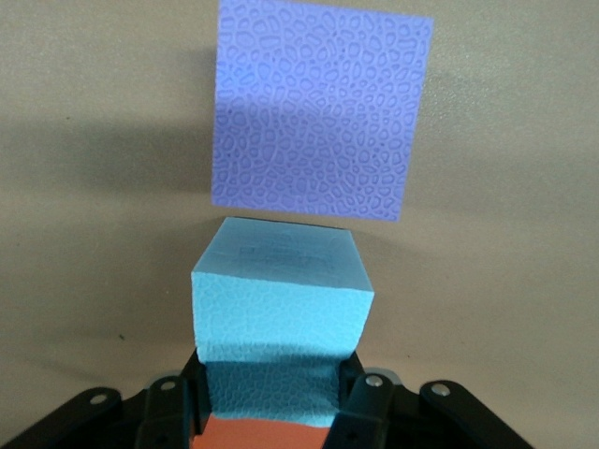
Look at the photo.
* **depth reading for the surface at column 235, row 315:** 12 cm
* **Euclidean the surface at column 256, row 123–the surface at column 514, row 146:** 13 cm
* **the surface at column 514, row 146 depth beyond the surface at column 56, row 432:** 7 cm
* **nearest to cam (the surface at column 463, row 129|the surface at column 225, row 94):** The surface at column 225, row 94
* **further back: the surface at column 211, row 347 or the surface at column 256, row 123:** The surface at column 211, row 347
